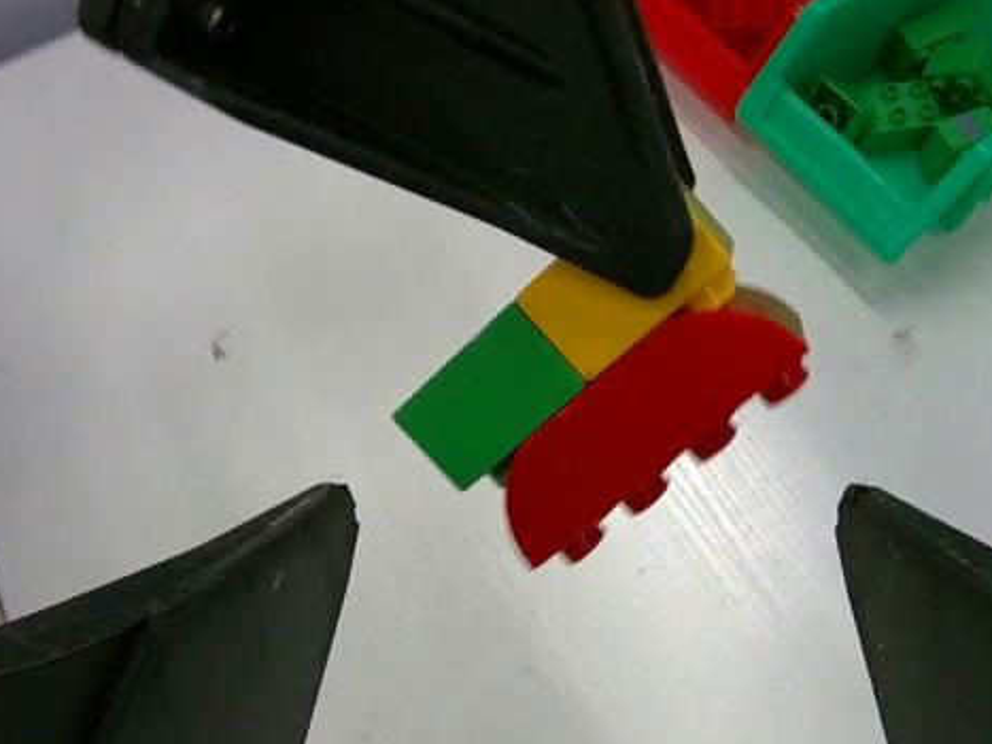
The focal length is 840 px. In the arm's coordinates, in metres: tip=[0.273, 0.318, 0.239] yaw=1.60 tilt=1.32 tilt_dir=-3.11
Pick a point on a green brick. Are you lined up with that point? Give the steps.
Green brick: pixel (506, 379)
Spot straight below the gripper: (591, 502)
Offset right in the picture: about -0.014 m
Offset up in the picture: about 0.017 m
Picture right, in the arm's axes = (cos(yaw), sin(yaw)) = (cos(1.60), sin(1.60)) = (-0.029, 1.000)
Picture up, in the arm's axes = (-sin(yaw), cos(yaw)) = (-1.000, -0.029)
Move = offset right * picture right + offset up * picture up = -0.014 * (-0.029, 1.000) + 0.017 * (-1.000, -0.029) = (-0.017, -0.014) m
Target = tip + move = (0.273, 0.318) + (-0.017, -0.014) = (0.256, 0.304) m
Distance to move = sqrt((-0.017)^2 + (-0.014)^2) = 0.022 m
Lined up (within 0.02 m)? 0.022 >= 0.02, so no
